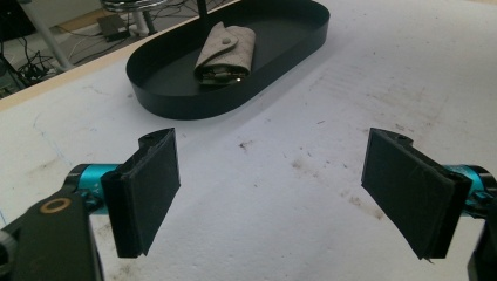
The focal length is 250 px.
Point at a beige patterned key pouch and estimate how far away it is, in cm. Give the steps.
Position in the image: (225, 59)
Opposite edges: (202, 51), (251, 59)
Size in the image = √((251 - 202)² + (59 - 51)²) = 50 px
Physical size ≈ 5.6 cm
Distance from the camera = focal length × physical size / size in the image = 250 × 5.6 / 50 = 28.0 cm
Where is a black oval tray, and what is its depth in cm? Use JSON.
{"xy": [287, 21], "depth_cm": 39.7}
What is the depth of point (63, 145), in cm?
23.7
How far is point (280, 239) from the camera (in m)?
0.166
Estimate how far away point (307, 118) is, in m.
0.246
